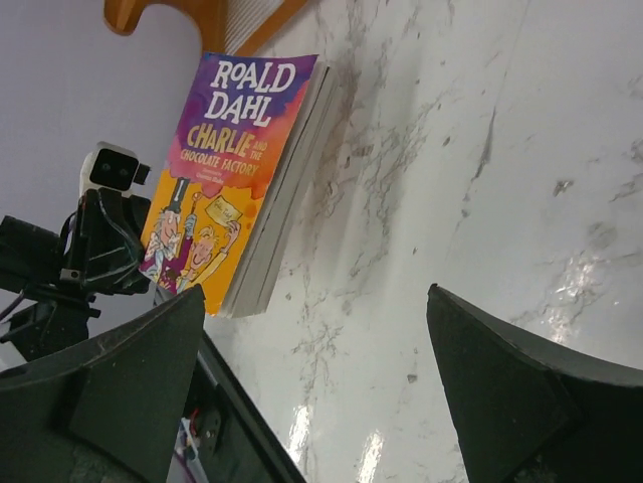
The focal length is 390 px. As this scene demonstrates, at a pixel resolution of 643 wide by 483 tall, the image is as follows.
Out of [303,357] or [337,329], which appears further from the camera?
[303,357]

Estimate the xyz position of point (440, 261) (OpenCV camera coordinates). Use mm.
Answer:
(82, 13, 265)

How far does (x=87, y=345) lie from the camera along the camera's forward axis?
0.304 feet

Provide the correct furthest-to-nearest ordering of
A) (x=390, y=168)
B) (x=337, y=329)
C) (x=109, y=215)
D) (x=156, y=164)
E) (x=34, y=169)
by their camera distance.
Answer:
(x=156, y=164) > (x=34, y=169) > (x=109, y=215) > (x=337, y=329) > (x=390, y=168)

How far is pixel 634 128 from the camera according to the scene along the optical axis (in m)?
0.184

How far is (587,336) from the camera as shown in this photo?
191mm

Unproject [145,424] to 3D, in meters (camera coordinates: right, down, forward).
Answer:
(-0.044, 0.046, 0.099)

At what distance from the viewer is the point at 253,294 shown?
28.3cm

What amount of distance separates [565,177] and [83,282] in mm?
384

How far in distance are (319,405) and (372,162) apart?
0.219 meters

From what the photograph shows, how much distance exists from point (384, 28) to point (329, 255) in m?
0.201

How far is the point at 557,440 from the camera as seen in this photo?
0.224 feet

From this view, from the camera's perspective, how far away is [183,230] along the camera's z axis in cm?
30.5

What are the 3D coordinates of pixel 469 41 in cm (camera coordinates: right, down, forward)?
(10.1, -13.5, 26.2)

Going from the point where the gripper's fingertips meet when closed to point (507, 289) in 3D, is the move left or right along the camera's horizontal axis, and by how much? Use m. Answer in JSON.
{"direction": "right", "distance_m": 0.111}

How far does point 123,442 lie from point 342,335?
25.9 centimetres

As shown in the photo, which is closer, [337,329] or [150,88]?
[337,329]

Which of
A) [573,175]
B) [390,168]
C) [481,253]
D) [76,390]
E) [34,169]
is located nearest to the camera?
[76,390]

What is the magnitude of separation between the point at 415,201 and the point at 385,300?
0.256 ft

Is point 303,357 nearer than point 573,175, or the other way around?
point 573,175

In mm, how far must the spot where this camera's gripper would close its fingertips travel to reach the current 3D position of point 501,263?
136

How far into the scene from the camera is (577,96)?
205mm

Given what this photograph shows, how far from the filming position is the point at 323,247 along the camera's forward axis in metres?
0.372

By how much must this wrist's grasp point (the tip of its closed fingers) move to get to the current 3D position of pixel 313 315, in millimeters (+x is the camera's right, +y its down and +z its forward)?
(-3, 48, 223)

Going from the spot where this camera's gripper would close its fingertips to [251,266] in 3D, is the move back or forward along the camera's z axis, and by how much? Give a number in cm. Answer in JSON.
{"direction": "forward", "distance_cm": 12.6}

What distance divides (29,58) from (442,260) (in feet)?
2.231

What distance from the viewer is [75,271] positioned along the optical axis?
0.373 m
